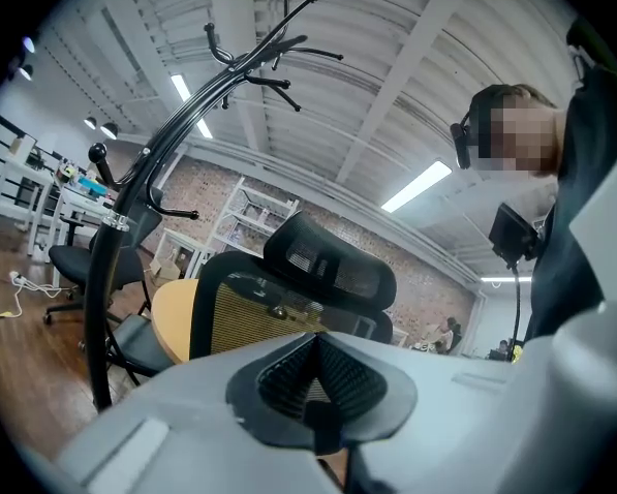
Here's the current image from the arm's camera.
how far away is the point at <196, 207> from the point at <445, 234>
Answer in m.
5.20 m
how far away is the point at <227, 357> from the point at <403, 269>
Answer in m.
3.73 m
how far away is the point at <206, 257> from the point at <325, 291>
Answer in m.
2.57 m
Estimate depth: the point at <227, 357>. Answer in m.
0.07 m
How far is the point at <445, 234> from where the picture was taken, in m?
2.57 m
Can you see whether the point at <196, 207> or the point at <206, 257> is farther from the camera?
The point at <196, 207>
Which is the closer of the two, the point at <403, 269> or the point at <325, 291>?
The point at <325, 291>
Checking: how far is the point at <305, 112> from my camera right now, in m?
1.82 m
